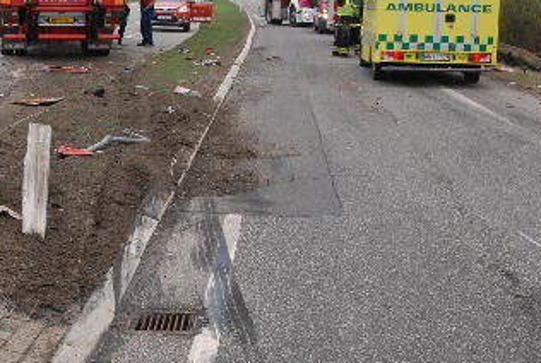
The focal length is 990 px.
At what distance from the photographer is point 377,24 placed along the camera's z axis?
18.7 meters

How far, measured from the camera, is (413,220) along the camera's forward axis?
787cm

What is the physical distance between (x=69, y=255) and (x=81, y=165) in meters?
2.77

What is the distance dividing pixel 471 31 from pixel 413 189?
10349 millimetres

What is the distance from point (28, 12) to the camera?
2096cm

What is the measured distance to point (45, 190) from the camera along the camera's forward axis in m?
6.55

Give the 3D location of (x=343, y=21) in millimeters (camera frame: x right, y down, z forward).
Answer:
(1918, -4277, 26769)

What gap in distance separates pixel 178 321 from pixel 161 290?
1.81ft

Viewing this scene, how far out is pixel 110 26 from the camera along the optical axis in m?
21.8

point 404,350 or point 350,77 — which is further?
point 350,77

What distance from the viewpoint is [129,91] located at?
14858 millimetres

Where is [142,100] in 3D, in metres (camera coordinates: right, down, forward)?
(-1.80, -1.15, 13.90)

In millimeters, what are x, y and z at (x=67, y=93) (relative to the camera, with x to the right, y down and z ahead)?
(-3050, -1326, 14677)

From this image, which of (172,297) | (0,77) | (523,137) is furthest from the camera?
(0,77)

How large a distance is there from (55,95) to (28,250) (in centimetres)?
866

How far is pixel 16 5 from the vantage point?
20.9 metres

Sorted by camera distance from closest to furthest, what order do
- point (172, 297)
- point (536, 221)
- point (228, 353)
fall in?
point (228, 353)
point (172, 297)
point (536, 221)

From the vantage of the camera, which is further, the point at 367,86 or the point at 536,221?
the point at 367,86

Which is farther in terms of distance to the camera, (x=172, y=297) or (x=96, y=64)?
(x=96, y=64)

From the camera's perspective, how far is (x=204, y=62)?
70.9ft

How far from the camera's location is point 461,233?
752cm

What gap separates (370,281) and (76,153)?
414 centimetres

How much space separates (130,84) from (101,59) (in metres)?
6.18
